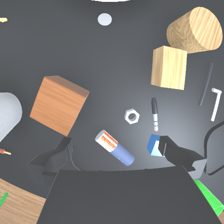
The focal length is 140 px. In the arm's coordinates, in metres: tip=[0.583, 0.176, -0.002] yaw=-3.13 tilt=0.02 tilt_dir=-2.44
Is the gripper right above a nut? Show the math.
Nut: pixel (133, 119)
Where the gripper would land: (113, 126)
Offset right in the image ≈ 0.030 m
Offset up in the image ≈ 0.013 m
Image right, in the arm's axes = (cos(yaw), sin(yaw)) = (cos(-3.13), sin(-3.13)) = (-1.000, -0.012)
Image up, in the arm's axes = (-sin(yaw), cos(yaw)) = (0.012, -1.000)
Move = offset right × image right + offset up × image up = 0.030 × (-1.000, -0.012) + 0.013 × (0.012, -1.000) = (-0.030, -0.013) m
Goal = tip + move = (0.583, 0.176) + (-0.030, -0.013) = (0.553, 0.163) m
Distance to move = √((-0.030)² + (-0.013)²) = 0.033 m
Lined up (within 0.02 m)? 0.033 ≥ 0.02, so no
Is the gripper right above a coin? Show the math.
Coin: pixel (104, 19)
Where the gripper would land: (113, 126)
Offset right in the image ≈ -0.011 m
Offset up in the image ≈ 0.162 m
Image right, in the arm's axes = (cos(yaw), sin(yaw)) = (cos(-3.13), sin(-3.13)) = (-1.000, -0.012)
Image up, in the arm's axes = (-sin(yaw), cos(yaw)) = (0.012, -1.000)
Move = offset right × image right + offset up × image up = -0.011 × (-1.000, -0.012) + 0.162 × (0.012, -1.000) = (0.013, -0.162) m
Goal = tip + move = (0.583, 0.176) + (0.013, -0.162) = (0.596, 0.014) m
Distance to move = √(0.013² + (-0.162)²) = 0.163 m
Lined up (within 0.02 m)? 0.163 ≥ 0.02, so no
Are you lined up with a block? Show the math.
Block: pixel (154, 145)
Where the gripper would land: (113, 126)
Offset right in the image ≈ 0.062 m
Offset up in the image ≈ -0.025 m
Image right, in the arm's axes = (cos(yaw), sin(yaw)) = (cos(-3.13), sin(-3.13)) = (-1.000, -0.012)
Image up, in the arm's axes = (-sin(yaw), cos(yaw)) = (0.012, -1.000)
Move = offset right × image right + offset up × image up = 0.062 × (-1.000, -0.012) + (-0.025) × (0.012, -1.000) = (-0.062, 0.024) m
Goal = tip + move = (0.583, 0.176) + (-0.062, 0.024) = (0.521, 0.200) m
Distance to move = √((-0.062)² + 0.024²) = 0.066 m
Lined up (within 0.02 m)? 0.066 ≥ 0.02, so no
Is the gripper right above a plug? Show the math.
Plug: pixel (155, 112)
Where the gripper would land: (113, 126)
Offset right in the image ≈ 0.062 m
Offset up in the image ≈ 0.023 m
Image right, in the arm's axes = (cos(yaw), sin(yaw)) = (cos(-3.13), sin(-3.13)) = (-1.000, -0.012)
Image up, in the arm's axes = (-sin(yaw), cos(yaw)) = (0.012, -1.000)
Move = offset right × image right + offset up × image up = 0.062 × (-1.000, -0.012) + 0.023 × (0.012, -1.000) = (-0.062, -0.024) m
Goal = tip + move = (0.583, 0.176) + (-0.062, -0.024) = (0.521, 0.152) m
Distance to move = √((-0.062)² + (-0.024)²) = 0.066 m
Lined up (within 0.02 m)? 0.066 ≥ 0.02, so no
